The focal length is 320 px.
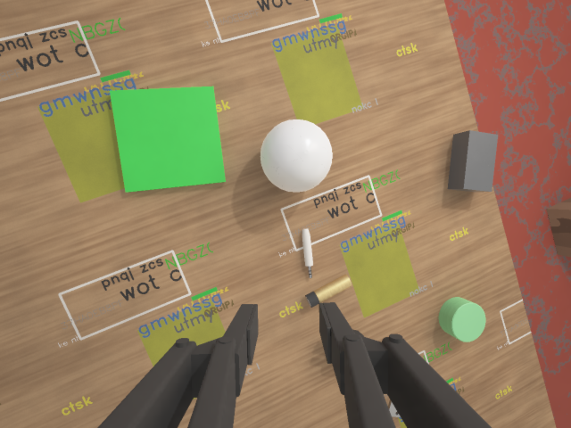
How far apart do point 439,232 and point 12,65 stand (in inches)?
17.80

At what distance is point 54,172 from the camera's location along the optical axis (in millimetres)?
285

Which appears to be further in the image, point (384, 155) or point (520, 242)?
point (520, 242)

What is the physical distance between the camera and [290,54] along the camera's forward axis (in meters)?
0.325

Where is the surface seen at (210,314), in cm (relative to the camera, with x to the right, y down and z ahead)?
(-7.6, 10.1, 32.3)

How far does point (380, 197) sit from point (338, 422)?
10.18 inches

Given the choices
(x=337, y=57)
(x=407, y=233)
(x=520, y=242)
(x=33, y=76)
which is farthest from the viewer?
(x=520, y=242)

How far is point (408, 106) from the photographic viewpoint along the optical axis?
0.358 m

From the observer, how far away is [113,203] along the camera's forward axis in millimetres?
297

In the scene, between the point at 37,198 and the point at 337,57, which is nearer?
the point at 37,198

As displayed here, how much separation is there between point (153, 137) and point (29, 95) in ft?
0.348

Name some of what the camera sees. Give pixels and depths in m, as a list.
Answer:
- plug (307, 251): 0.333 m
- ball (296, 155): 0.265 m
- block (472, 161): 0.352 m
- cylinder (462, 319): 0.363 m
- battery (328, 291): 0.335 m
- tile (168, 137): 0.297 m

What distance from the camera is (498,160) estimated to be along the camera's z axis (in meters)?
1.187

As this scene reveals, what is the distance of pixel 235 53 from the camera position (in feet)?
1.028

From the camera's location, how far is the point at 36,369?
291mm

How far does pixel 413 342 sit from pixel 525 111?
1237 mm

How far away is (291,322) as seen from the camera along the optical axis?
0.342 meters

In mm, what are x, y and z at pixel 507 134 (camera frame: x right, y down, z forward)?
(825, -297, 1189)
